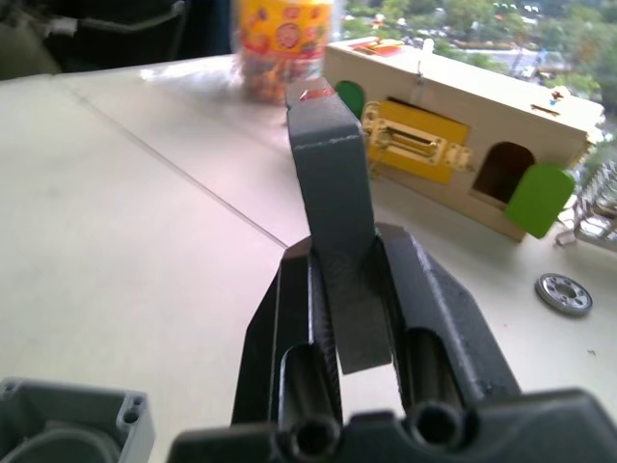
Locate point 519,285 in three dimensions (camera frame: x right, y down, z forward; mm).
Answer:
(181, 47, 324)

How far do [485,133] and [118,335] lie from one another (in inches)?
13.17

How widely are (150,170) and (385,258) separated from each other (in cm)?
36.9

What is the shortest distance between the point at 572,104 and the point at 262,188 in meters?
0.30

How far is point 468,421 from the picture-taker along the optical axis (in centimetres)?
5.3

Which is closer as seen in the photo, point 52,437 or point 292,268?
point 292,268

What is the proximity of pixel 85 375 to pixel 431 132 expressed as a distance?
338mm

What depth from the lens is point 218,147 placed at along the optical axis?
1.469ft

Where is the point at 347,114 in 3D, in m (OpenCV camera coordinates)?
(0.009, -0.027, 0.089)

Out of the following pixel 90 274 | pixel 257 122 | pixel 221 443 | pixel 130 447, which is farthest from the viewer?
pixel 257 122

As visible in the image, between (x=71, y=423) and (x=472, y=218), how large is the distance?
362 mm

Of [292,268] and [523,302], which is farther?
[523,302]

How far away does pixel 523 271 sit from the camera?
0.34m

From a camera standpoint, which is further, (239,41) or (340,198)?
(239,41)

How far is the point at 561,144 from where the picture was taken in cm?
30.7

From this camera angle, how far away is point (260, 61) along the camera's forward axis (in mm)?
530

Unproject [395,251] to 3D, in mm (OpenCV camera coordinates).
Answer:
(18, 4, 78)

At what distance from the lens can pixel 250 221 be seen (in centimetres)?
34.4

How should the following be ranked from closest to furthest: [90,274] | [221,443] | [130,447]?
[221,443], [130,447], [90,274]

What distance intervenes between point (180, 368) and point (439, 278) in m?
0.19

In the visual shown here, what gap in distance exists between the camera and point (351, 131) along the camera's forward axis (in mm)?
80

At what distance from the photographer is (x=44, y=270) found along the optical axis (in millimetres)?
269

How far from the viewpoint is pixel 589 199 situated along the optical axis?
319mm
